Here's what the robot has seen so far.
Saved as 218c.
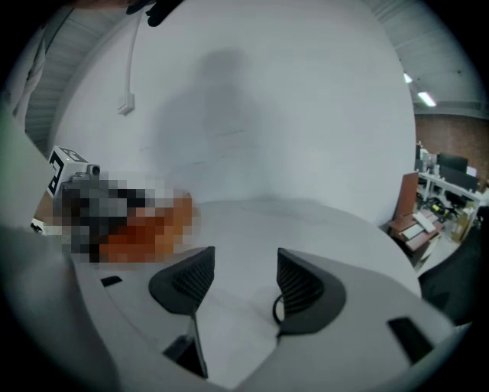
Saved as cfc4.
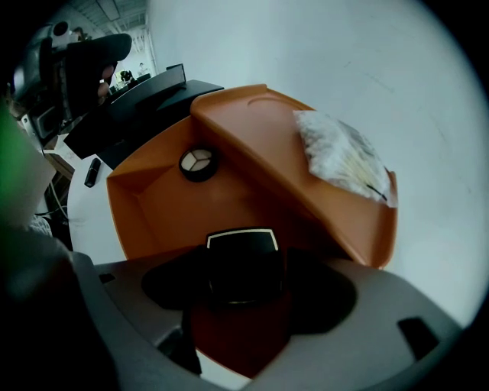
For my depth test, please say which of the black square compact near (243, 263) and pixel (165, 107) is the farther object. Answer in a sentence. From the camera's viewpoint, the farther of the black square compact near (243, 263) and pixel (165, 107) is pixel (165, 107).
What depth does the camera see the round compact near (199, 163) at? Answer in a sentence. The distance between the lens and the round compact near (199, 163) is 0.137 metres.
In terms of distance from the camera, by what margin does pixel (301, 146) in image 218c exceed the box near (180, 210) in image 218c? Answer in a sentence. The depth offset of pixel (301, 146) in image 218c relative to the box near (180, 210) in image 218c is 0.095 metres.
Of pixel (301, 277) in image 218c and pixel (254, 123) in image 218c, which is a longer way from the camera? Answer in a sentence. Of the pair pixel (301, 277) in image 218c and pixel (254, 123) in image 218c, the one farther out is pixel (254, 123) in image 218c.
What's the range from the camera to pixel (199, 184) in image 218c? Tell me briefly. Pixel (199, 184) in image 218c is at a depth of 0.471 metres.
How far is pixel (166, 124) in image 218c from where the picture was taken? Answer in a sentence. Looking through the camera, pixel (166, 124) in image 218c is about 0.381 metres away.
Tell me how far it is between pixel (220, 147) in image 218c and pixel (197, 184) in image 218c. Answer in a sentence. Pixel (197, 184) in image 218c lies at a distance from pixel (220, 147) in image 218c of about 0.184 metres.
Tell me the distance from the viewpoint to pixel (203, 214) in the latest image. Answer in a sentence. The scene depth at pixel (203, 214) in the latest image is 0.124 metres.
